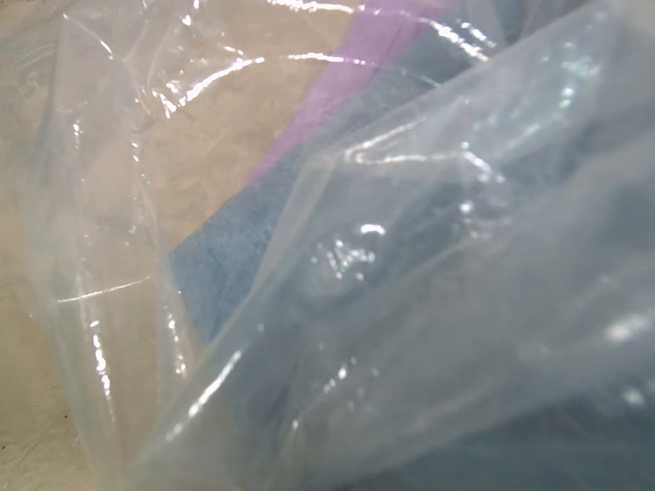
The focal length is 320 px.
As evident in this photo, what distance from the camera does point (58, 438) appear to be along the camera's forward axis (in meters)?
0.171

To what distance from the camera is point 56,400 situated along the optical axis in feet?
0.580

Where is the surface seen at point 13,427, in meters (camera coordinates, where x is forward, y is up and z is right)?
(0.174, -0.098, -0.180)

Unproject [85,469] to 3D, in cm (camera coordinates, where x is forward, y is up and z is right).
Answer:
(16.5, -11.2, -13.0)

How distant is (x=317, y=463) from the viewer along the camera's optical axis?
3.04 inches

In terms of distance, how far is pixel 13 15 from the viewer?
0.286 meters

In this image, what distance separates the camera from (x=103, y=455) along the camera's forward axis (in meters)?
0.170

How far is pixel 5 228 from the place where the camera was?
21.5 cm

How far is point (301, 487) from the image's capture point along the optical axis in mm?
70

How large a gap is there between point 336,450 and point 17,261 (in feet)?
0.776

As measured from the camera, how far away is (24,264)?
0.204 m

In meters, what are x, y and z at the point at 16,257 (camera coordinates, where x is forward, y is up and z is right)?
(0.207, -0.008, -0.214)

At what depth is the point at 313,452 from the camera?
3.11 inches

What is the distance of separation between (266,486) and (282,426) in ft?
0.297
